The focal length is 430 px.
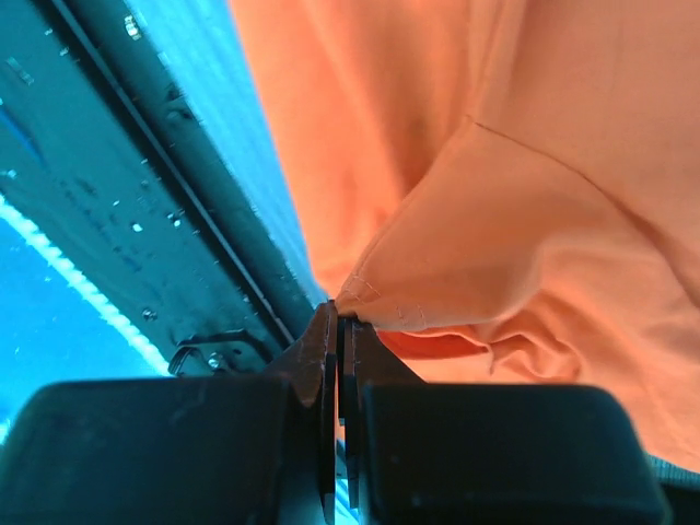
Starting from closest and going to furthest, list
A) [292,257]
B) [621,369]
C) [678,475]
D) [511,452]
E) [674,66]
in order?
[511,452] < [674,66] < [621,369] < [292,257] < [678,475]

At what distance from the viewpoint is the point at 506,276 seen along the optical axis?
0.547 ft

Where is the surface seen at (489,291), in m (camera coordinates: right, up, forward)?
(0.054, -0.011, 0.166)

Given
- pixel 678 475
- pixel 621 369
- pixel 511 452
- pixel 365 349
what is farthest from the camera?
pixel 678 475

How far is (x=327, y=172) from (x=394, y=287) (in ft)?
0.204

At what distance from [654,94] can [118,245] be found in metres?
0.270

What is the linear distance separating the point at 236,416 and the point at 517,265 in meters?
0.153

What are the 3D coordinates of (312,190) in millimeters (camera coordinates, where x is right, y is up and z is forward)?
(-17, 32, 190)

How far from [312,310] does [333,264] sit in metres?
0.081

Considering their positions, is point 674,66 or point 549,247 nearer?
point 674,66

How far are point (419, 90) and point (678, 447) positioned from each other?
8.06 inches

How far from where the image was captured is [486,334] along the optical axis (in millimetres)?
190

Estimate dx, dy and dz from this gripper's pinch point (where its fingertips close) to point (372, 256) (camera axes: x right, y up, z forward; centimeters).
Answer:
(1.0, 2.0, 0.2)

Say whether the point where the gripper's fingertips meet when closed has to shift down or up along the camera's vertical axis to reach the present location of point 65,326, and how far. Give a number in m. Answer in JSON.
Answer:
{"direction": "down", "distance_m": 0.033}

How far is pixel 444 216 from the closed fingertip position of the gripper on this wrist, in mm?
52

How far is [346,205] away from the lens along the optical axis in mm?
194

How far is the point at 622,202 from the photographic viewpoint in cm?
15.7

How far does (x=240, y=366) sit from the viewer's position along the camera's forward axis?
31.2 centimetres

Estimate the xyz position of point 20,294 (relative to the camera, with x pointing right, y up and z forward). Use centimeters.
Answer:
(-25.0, -2.5, 31.9)

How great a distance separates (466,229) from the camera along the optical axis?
16.1 centimetres

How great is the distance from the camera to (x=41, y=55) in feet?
0.612

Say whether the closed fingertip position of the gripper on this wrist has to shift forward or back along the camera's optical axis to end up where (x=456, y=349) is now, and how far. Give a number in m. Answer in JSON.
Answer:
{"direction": "forward", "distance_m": 0.045}

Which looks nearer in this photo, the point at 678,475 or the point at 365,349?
the point at 365,349

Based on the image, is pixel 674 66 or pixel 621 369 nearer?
pixel 674 66

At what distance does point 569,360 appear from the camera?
0.197m

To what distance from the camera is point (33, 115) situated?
0.679ft
